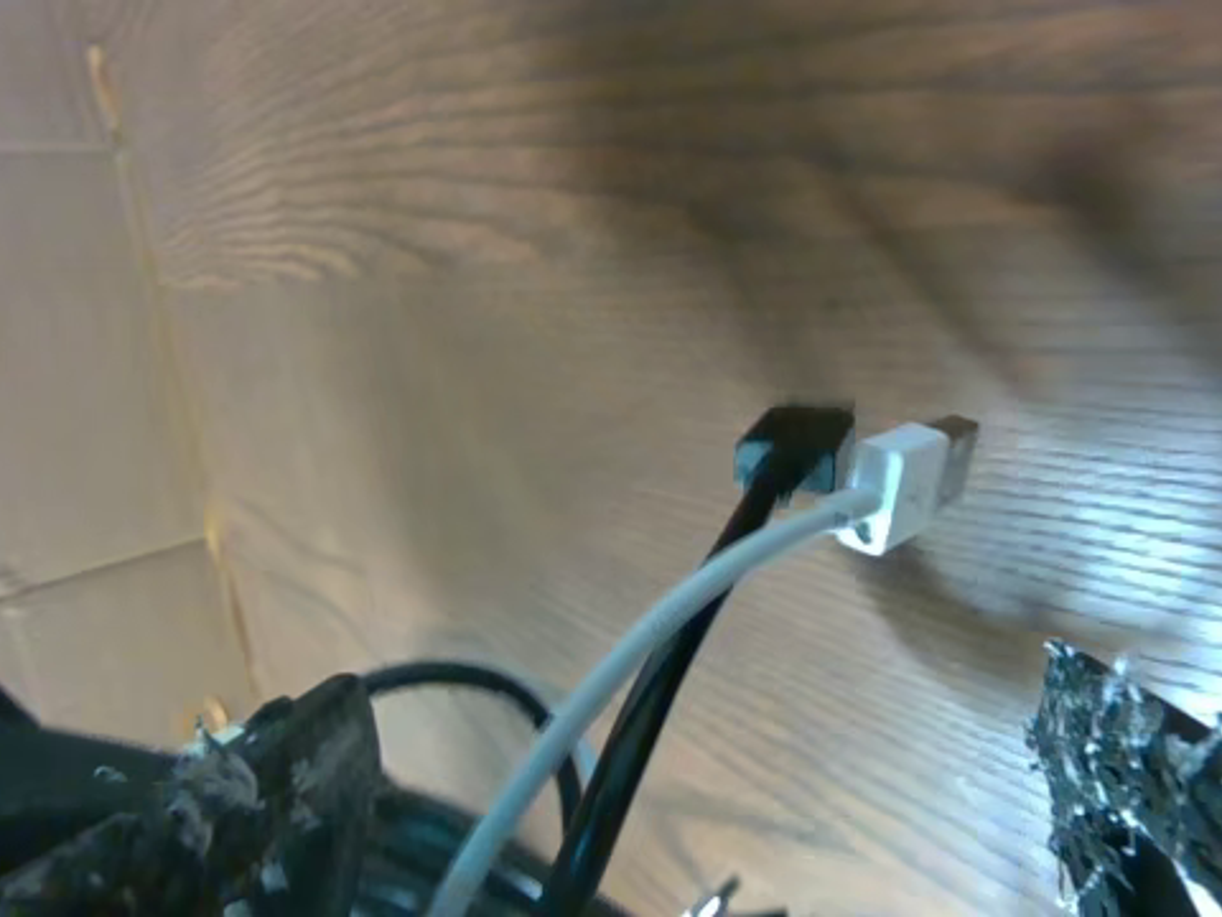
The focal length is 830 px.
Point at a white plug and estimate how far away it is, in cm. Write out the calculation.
Position in the image: (910, 462)
Edge pixels: (890, 548), (919, 424)
Size in the image = sqrt((919 - 890)^2 + (548 - 424)^2) = 127 px
Actual size: about 2.5 cm
Distance from the camera = focal length * actual size / size in the image = 830 * 2.5 / 127 = 16.3 cm
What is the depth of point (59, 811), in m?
0.133
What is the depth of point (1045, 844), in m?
0.196
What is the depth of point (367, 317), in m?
0.418
